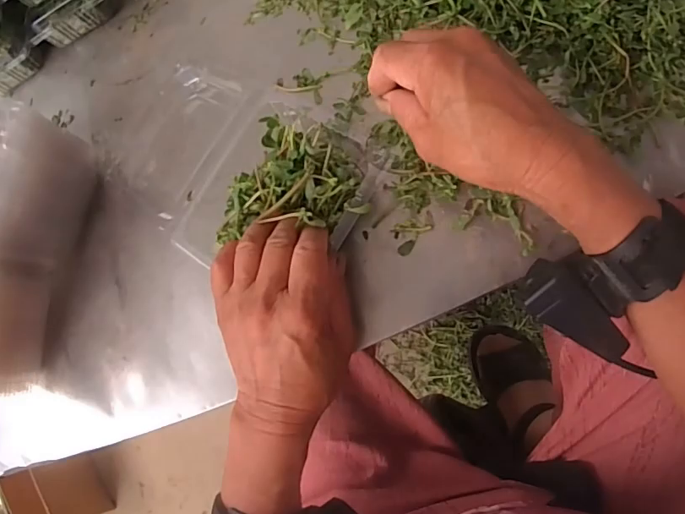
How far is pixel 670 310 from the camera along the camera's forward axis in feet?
0.753

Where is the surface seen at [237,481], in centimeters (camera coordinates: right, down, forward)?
(-7.0, 14.7, 31.4)

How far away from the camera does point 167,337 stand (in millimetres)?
395

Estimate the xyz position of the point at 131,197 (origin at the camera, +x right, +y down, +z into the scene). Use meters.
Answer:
(-0.183, -0.049, 0.421)

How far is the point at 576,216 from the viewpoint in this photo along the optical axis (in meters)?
0.234

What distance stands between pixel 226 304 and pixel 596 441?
28.4 centimetres

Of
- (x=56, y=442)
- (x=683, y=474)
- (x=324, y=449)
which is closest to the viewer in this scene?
(x=683, y=474)

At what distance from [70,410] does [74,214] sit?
0.578ft

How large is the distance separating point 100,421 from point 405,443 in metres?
0.289

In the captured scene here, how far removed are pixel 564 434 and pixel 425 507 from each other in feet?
0.435

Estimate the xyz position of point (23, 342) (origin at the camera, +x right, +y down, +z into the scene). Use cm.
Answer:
(-27.2, 7.6, 37.9)

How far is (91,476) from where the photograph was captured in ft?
4.062

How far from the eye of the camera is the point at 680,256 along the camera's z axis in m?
0.216

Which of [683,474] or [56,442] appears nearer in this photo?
[683,474]

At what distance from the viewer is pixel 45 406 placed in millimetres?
409

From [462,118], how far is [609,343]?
15.0 cm

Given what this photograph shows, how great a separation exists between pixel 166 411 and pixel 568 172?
1.087 feet

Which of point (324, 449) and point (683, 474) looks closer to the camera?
point (683, 474)

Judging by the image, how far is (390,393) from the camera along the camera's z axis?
0.514 metres

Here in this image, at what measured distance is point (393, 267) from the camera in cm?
36.4

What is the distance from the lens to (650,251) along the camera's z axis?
0.719 feet

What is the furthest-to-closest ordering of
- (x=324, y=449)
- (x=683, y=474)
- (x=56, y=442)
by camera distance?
(x=324, y=449)
(x=56, y=442)
(x=683, y=474)
